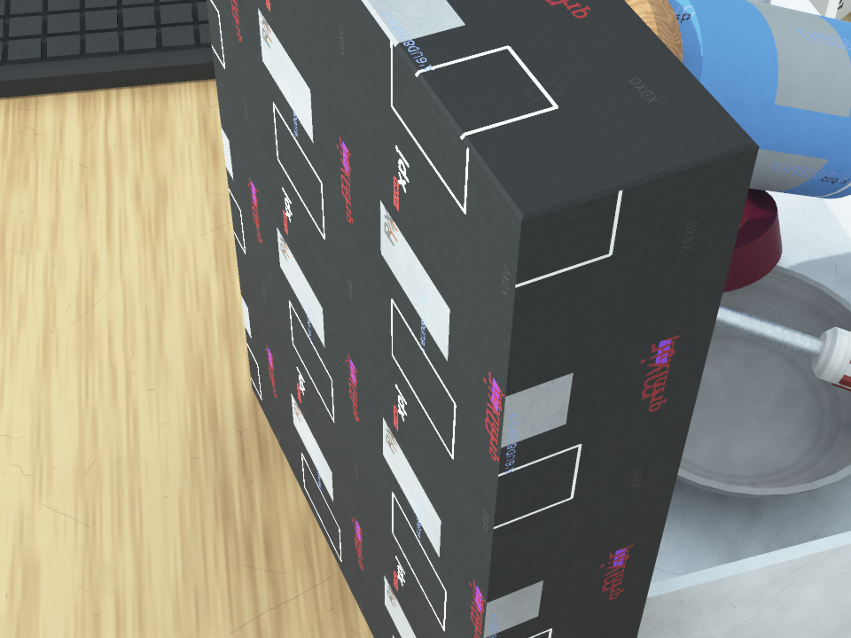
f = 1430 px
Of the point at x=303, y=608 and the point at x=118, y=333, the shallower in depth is the point at x=303, y=608.
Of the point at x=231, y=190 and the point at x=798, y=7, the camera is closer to the point at x=231, y=190.
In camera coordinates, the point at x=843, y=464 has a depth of 54 centimeters.
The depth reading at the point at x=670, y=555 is 54 centimeters.
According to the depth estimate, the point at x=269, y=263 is 48 centimeters from the camera.
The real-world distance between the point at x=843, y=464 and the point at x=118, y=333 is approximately 30 centimeters.
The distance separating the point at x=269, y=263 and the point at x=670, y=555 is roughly 19 centimeters.
